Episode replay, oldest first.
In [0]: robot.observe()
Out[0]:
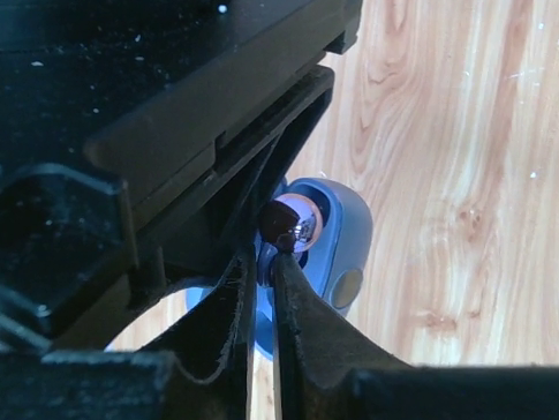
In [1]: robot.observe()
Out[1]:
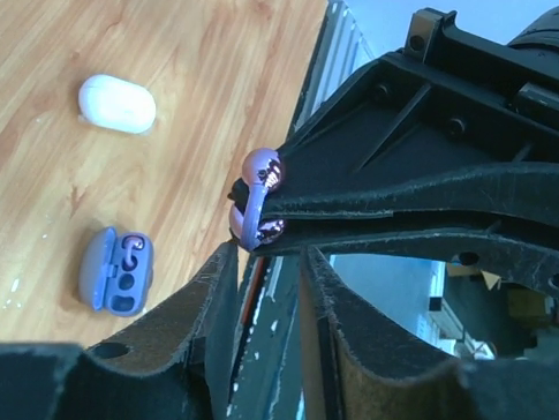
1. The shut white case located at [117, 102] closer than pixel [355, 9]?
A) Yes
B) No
A)
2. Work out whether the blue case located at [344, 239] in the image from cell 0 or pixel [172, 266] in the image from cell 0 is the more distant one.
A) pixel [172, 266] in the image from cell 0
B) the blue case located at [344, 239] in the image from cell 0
B)
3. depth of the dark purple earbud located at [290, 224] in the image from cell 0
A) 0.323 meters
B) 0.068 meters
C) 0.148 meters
C)
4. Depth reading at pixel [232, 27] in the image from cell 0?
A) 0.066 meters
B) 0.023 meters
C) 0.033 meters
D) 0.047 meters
A)
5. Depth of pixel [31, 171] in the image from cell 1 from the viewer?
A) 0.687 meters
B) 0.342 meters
B)
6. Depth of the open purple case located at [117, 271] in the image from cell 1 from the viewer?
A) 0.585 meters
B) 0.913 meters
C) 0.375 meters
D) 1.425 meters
C)
